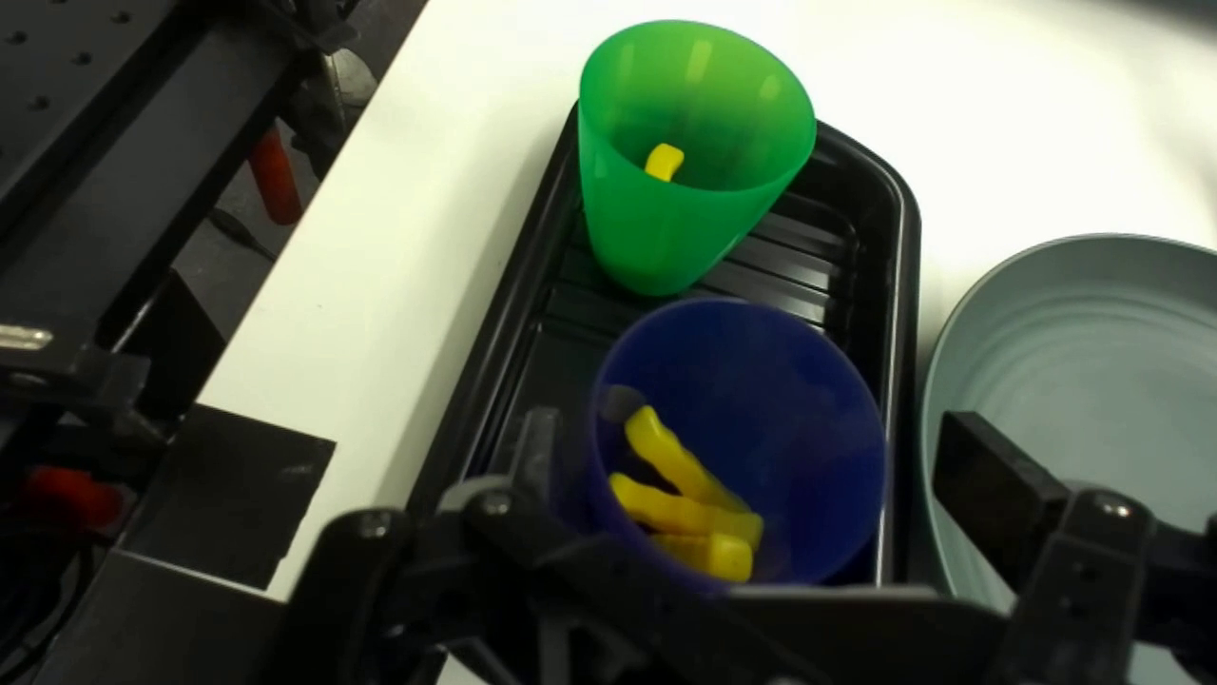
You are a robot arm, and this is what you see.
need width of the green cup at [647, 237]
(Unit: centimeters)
Approximately 7.4 centimeters.
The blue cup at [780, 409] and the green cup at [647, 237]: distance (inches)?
Approximately 2.8 inches.
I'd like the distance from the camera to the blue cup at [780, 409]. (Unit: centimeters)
Approximately 21.1 centimeters.
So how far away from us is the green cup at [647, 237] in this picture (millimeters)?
Approximately 233 millimeters.
